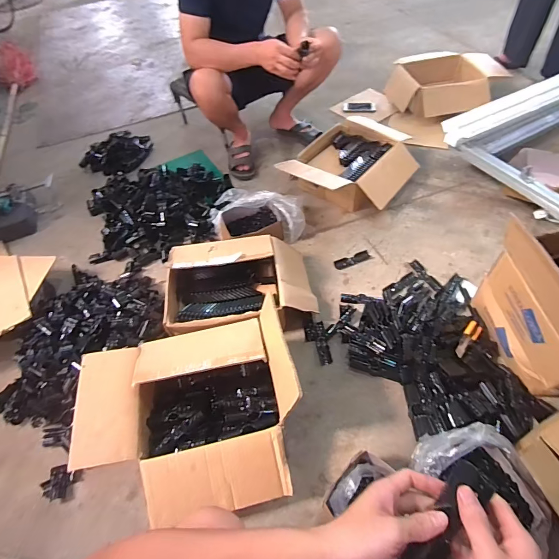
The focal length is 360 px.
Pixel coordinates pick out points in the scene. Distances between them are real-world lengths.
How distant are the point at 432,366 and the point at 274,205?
71.1cm

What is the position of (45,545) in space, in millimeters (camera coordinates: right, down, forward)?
(-497, 566, 762)

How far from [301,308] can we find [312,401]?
0.820ft

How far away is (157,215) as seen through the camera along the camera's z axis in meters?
1.276

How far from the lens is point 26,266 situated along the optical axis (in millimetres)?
1111

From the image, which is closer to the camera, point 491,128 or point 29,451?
point 29,451

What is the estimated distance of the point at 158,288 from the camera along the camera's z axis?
1184 mm

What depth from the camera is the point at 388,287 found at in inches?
44.68

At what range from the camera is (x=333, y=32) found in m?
1.325

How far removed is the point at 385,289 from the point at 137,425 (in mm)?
788

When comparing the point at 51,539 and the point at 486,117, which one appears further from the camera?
the point at 486,117

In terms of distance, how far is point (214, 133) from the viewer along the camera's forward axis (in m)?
1.754

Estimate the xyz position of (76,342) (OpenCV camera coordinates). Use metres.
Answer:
(-0.568, 0.176, 1.004)

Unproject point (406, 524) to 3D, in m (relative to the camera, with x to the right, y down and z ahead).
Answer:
(0.123, 0.238, 0.349)

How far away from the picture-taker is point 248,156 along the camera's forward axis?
1.551m

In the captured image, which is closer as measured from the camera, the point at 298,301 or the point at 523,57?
the point at 298,301

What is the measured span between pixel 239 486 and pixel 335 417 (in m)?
0.303

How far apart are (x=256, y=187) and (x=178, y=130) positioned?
25.29 inches

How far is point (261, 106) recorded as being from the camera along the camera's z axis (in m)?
1.719

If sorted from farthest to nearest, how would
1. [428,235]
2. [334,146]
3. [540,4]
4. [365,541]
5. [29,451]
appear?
[540,4]
[334,146]
[428,235]
[29,451]
[365,541]

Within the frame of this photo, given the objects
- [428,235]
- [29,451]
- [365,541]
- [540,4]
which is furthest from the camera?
[540,4]

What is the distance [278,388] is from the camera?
750 millimetres

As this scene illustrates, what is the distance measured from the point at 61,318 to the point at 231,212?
2.041 ft
